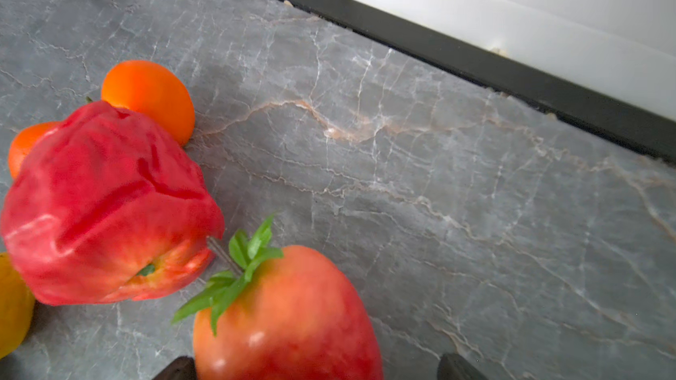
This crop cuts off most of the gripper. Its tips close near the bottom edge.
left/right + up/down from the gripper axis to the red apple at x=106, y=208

6.8 centimeters to the left, 5.1 centimeters up.

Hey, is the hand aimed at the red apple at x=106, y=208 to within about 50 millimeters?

No.

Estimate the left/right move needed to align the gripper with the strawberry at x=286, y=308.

1.0 centimeters to the left.

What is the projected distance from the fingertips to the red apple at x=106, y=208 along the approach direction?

Roughly 1.4 centimeters.

